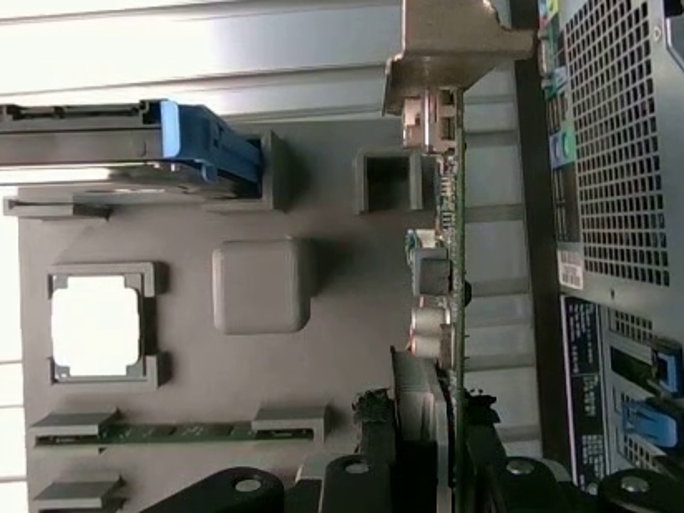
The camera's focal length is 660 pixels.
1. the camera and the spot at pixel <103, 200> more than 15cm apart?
Yep.
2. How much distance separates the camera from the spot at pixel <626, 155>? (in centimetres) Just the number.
22.9
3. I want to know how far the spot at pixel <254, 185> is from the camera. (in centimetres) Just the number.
30.0
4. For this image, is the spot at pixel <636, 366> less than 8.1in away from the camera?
Nope.
